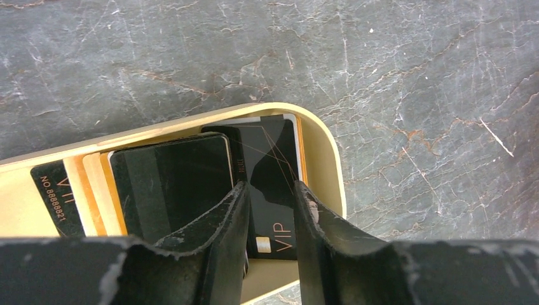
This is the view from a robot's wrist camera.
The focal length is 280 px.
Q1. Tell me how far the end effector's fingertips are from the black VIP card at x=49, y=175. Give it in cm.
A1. 10.9 cm

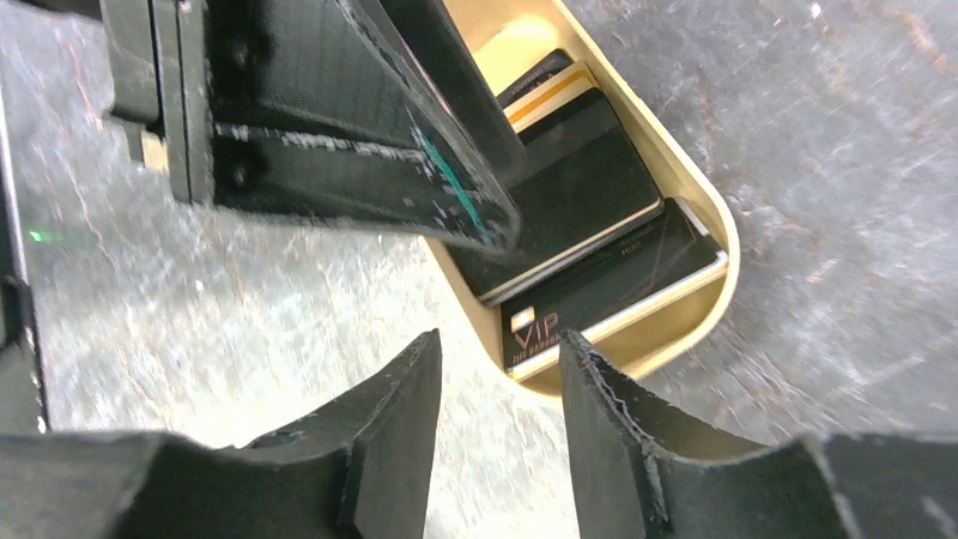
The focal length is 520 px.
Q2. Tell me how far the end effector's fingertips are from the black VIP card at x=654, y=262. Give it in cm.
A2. 7.2 cm

